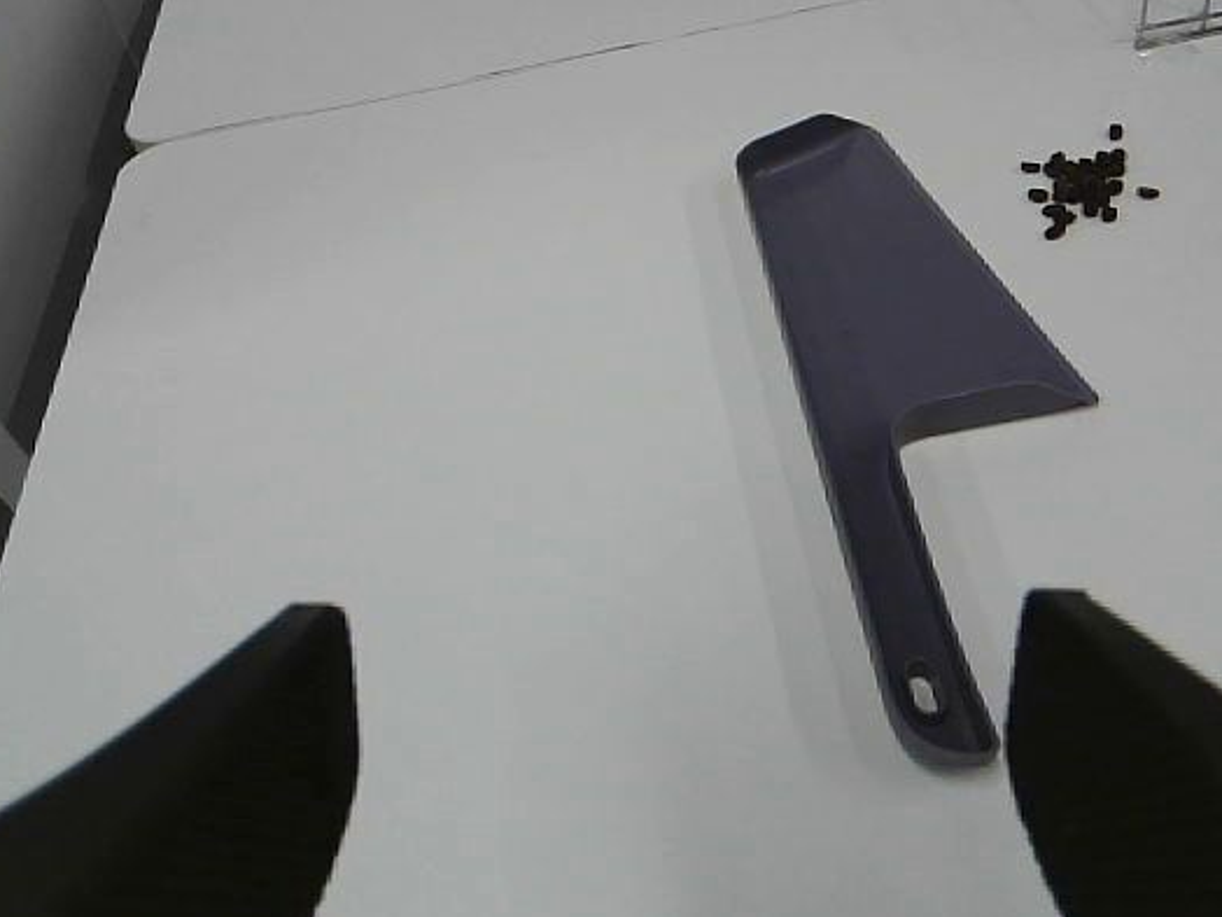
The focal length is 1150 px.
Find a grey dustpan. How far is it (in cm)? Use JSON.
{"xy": [903, 313], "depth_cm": 48.4}
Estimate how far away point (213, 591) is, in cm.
44.0
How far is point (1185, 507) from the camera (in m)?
0.412
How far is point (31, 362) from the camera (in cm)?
60.7
